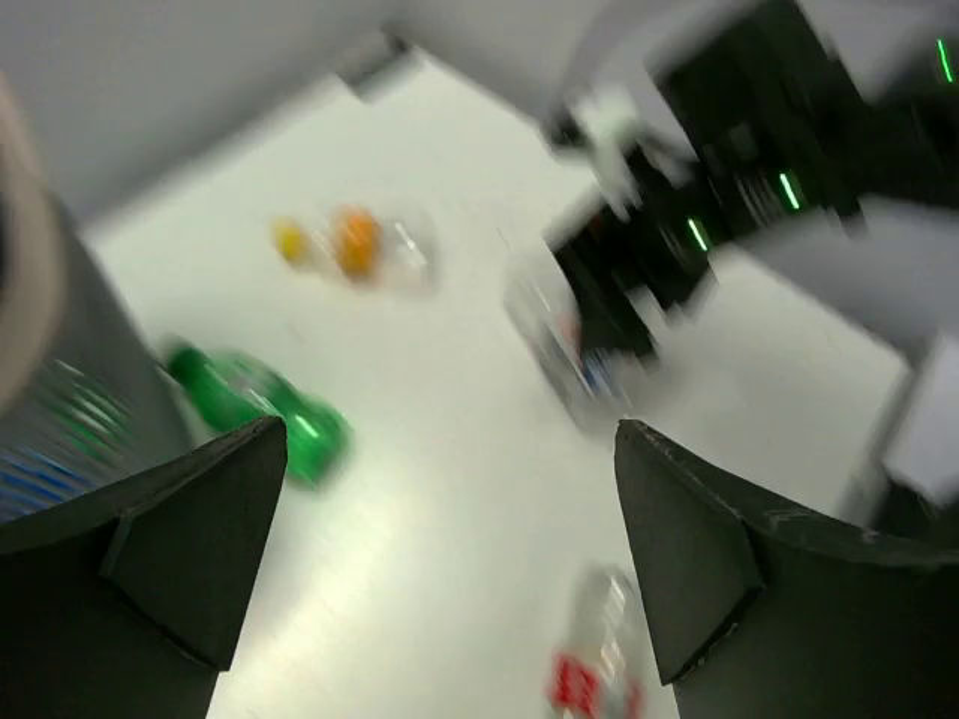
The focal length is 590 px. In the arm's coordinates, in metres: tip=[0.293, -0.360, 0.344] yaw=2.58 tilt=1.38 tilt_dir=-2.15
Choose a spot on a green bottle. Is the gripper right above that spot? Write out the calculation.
Green bottle: pixel (231, 388)
Spot straight below the gripper: (403, 596)
Error right in the picture: about -0.141 m
Error up in the picture: about 0.138 m
Picture right, in the arm's axes = (cos(yaw), sin(yaw)) = (cos(2.58), sin(2.58)) = (-0.846, 0.533)
Picture up, in the arm's axes = (-sin(yaw), cos(yaw)) = (-0.533, -0.846)
Move = error right * picture right + error up * picture up = -0.141 * (-0.846, 0.533) + 0.138 * (-0.533, -0.846) = (0.046, -0.192) m
Target = tip + move = (0.293, -0.360) + (0.046, -0.192) = (0.339, -0.552) m
Length of the move = sqrt(0.046^2 + (-0.192)^2) = 0.197 m
Lined up (within 0.02 m)? 0.197 >= 0.02, so no
